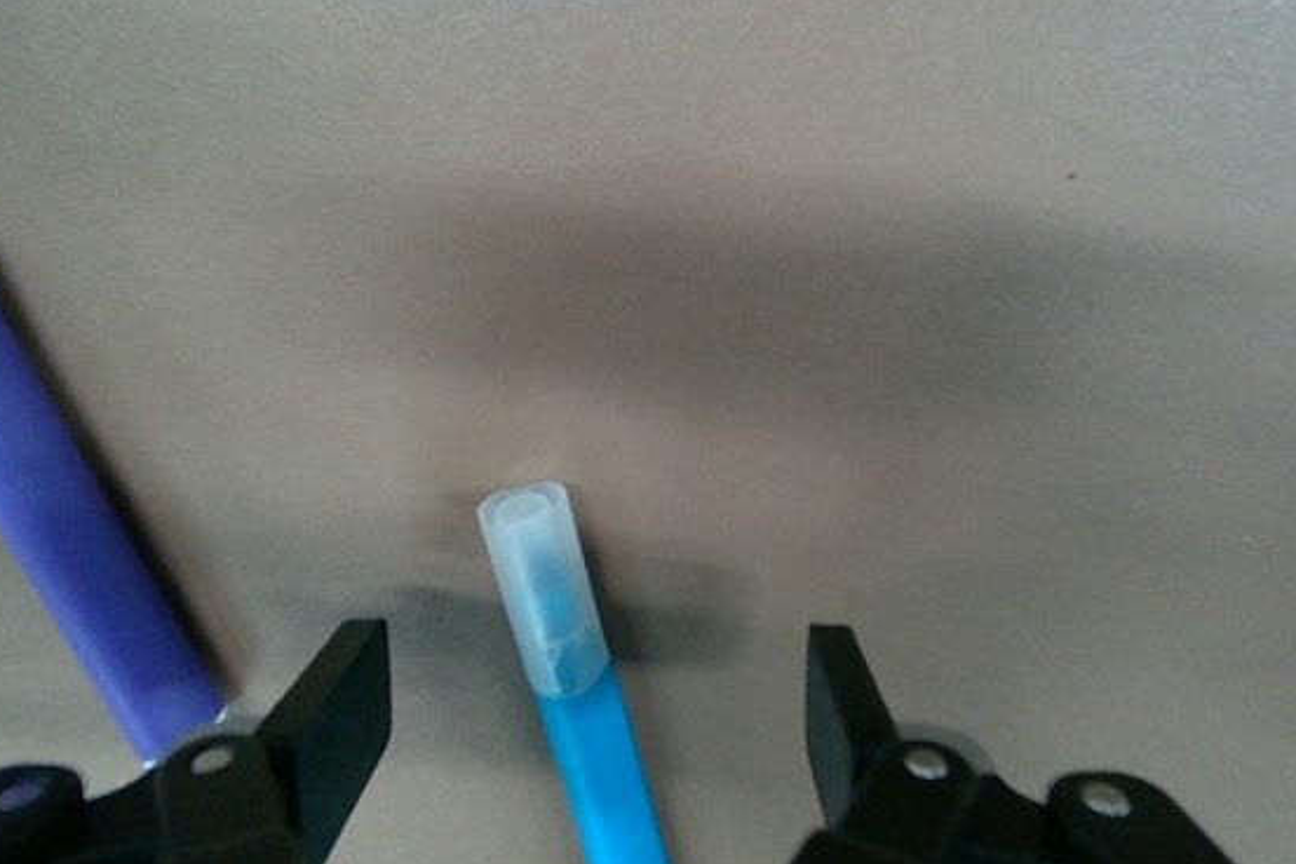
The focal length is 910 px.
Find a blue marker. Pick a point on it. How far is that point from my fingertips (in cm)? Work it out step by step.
Where the fingertips would meet: at (605, 663), depth ≈ 16.4 cm
Blue marker: at (527, 522), depth ≈ 15.1 cm
Forward = object depth - fingertip depth = 15.1 - 16.4 = -1.3 cm
Right of the fingertips ≈ -1.2 cm
Down from the fingertips ≈ -2.8 cm
Total distance = √(forward² + right² + down²) = √((-1.3)² + (-1.2)² + (-2.8)²) = 3.3 cm
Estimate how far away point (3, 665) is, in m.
0.166
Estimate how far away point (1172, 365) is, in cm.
15.6
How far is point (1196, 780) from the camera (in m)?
0.185
